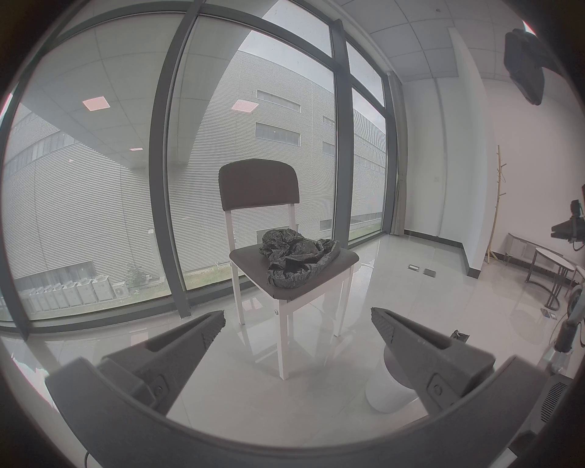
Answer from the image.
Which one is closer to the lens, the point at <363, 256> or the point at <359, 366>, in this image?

the point at <359, 366>

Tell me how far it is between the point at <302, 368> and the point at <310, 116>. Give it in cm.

171.5 cm

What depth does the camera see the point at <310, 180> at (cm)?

133.1 cm

